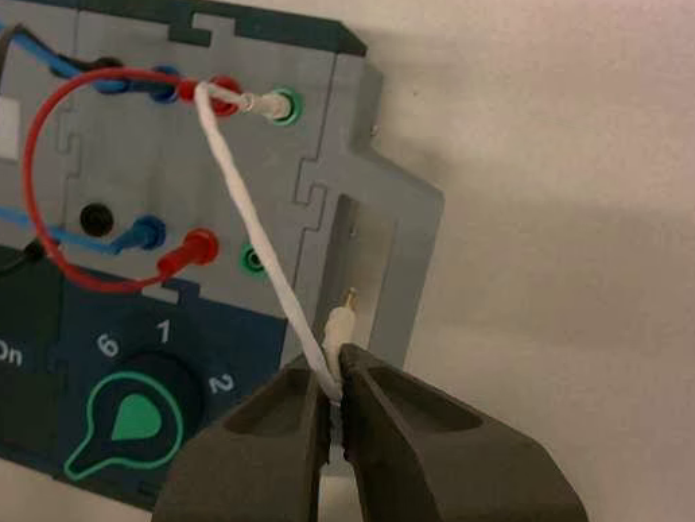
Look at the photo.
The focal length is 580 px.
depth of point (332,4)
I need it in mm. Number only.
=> 275
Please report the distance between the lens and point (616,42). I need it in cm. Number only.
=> 26.1
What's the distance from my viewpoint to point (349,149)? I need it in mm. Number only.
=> 204
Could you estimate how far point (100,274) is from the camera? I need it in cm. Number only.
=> 23.2
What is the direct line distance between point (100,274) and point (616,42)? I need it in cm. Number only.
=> 24.5
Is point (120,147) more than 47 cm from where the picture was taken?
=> no
